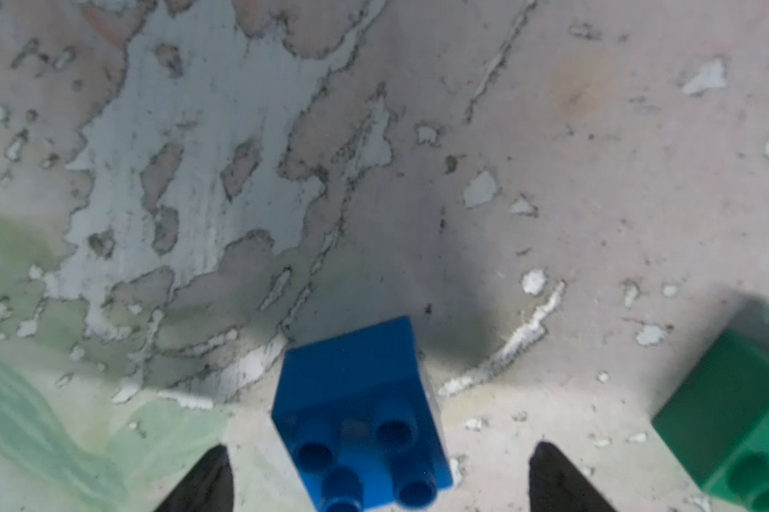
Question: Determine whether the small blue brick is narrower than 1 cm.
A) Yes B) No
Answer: B

